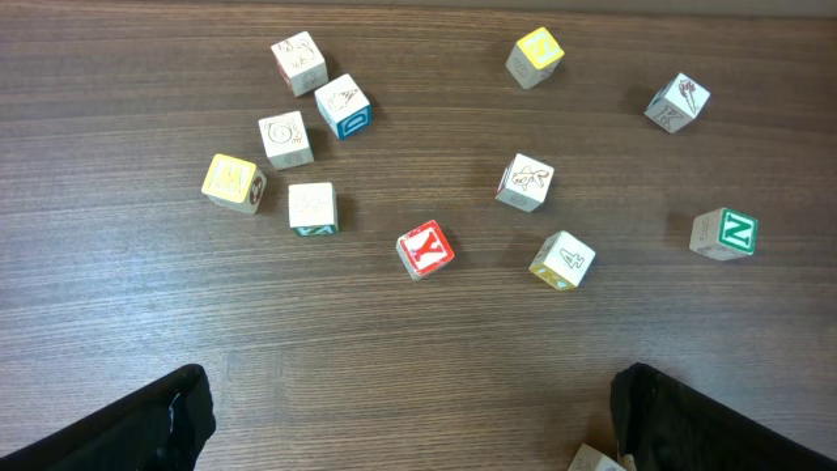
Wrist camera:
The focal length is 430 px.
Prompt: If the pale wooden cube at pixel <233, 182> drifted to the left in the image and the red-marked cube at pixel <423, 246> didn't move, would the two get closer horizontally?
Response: No.

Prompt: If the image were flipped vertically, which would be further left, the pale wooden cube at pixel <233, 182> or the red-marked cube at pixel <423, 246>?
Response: The pale wooden cube.

